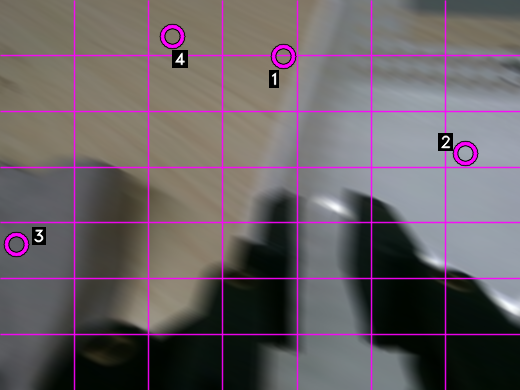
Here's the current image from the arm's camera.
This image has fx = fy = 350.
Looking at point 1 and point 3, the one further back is point 1.
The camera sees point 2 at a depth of 221 mm.
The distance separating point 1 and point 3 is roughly 230 mm.
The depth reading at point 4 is 333 mm.
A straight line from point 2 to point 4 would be 270 mm long.
